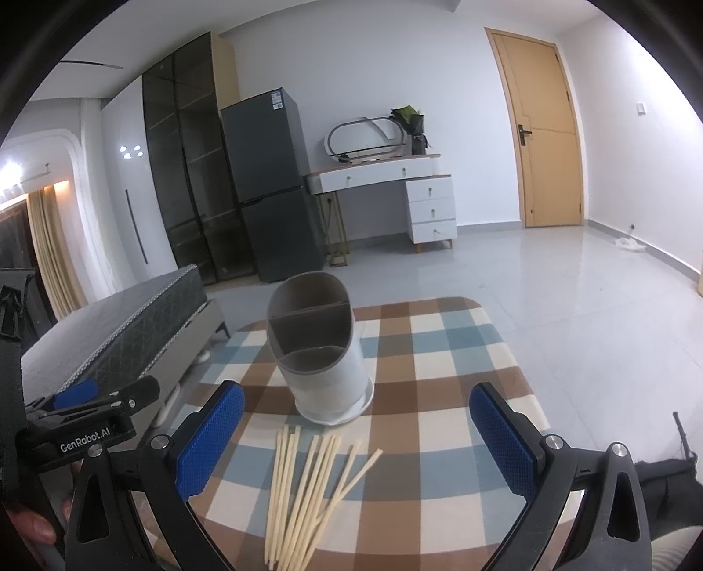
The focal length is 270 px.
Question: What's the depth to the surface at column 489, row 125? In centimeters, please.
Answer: 182.2 cm

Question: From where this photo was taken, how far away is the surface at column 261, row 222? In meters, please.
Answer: 1.770 m

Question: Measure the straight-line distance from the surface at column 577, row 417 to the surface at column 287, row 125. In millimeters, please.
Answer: 2089 mm

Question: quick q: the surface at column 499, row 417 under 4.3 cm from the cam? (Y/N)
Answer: N

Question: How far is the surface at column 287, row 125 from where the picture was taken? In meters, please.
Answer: 1.461 m

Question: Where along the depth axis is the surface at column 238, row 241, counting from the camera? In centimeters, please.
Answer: 193.6 cm

